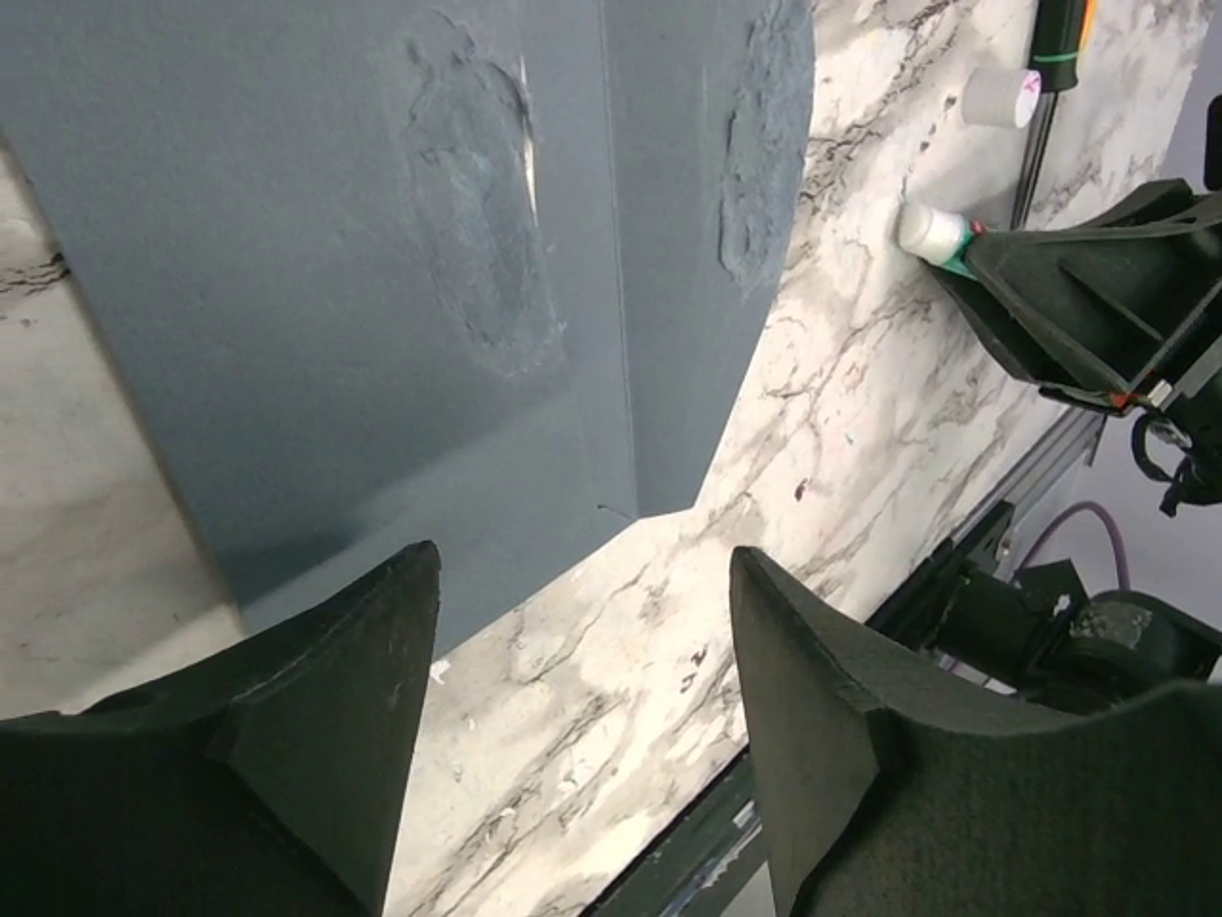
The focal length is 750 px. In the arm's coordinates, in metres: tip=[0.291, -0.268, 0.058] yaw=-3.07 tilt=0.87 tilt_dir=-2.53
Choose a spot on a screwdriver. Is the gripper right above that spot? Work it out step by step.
Screwdriver: pixel (1054, 29)
Where the gripper would land: (461, 491)
Offset right in the image ≈ 0.288 m
Offset up in the image ≈ 0.106 m
Image right, in the arm's axes = (cos(yaw), sin(yaw)) = (cos(-3.07), sin(-3.07)) = (-0.997, -0.072)
Image up, in the arm's axes = (-sin(yaw), cos(yaw)) = (0.072, -0.997)
Move = offset right · image right + offset up · image up = 0.288 · (-0.997, -0.072) + 0.106 · (0.072, -0.997) = (-0.280, -0.126) m
Goal = tip + move = (0.291, -0.268) + (-0.280, -0.126) = (0.011, -0.394) m
Distance to move = √((-0.280)² + (-0.126)²) = 0.307 m
Lined up (within 0.02 m)? 0.307 ≥ 0.02, so no
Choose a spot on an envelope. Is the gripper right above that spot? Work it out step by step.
Envelope: pixel (346, 287)
Where the gripper would land: (461, 491)
Offset right in the image ≈ -0.020 m
Offset up in the image ≈ 0.052 m
Image right, in the arm's axes = (cos(yaw), sin(yaw)) = (cos(-3.07), sin(-3.07)) = (-0.997, -0.072)
Image up, in the arm's axes = (-sin(yaw), cos(yaw)) = (0.072, -0.997)
Move = offset right · image right + offset up · image up = -0.020 · (-0.997, -0.072) + 0.052 · (0.072, -0.997) = (0.024, -0.050) m
Goal = tip + move = (0.291, -0.268) + (0.024, -0.050) = (0.315, -0.318) m
Distance to move = √(0.024² + (-0.050)²) = 0.055 m
Lined up (within 0.02 m)? 0.055 ≥ 0.02, so no
